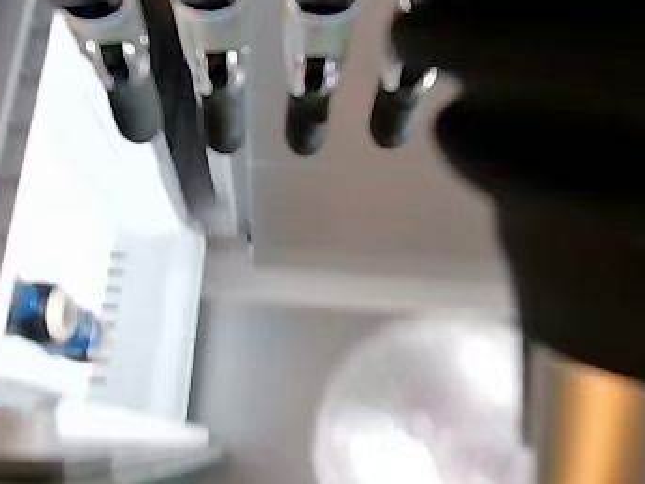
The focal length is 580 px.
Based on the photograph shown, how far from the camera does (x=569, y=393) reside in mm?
71

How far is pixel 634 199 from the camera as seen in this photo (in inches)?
2.13

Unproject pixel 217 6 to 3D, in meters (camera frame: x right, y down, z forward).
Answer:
(-0.025, -0.056, 0.146)

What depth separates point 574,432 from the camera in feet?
0.24

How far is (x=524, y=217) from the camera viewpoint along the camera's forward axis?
0.205 feet

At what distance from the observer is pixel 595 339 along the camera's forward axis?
6.4 centimetres

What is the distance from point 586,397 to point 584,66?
0.04m

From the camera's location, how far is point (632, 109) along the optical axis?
52 millimetres

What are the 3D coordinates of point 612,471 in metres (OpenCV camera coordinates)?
(0.037, 0.029, 0.074)

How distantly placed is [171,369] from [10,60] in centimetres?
44.8

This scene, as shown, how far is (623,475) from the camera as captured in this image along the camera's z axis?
0.243 feet

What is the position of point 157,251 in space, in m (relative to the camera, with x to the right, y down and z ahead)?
(-0.201, 0.011, 0.701)

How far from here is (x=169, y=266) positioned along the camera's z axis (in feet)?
2.31

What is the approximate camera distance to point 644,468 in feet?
0.24
